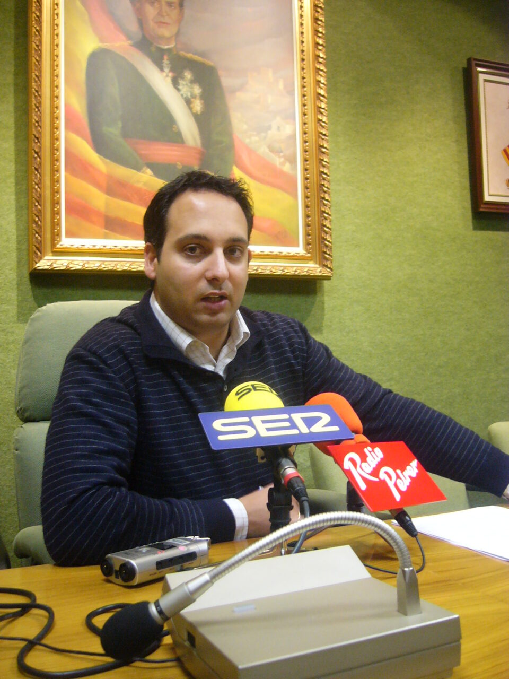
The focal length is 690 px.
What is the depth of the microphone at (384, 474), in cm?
106.0
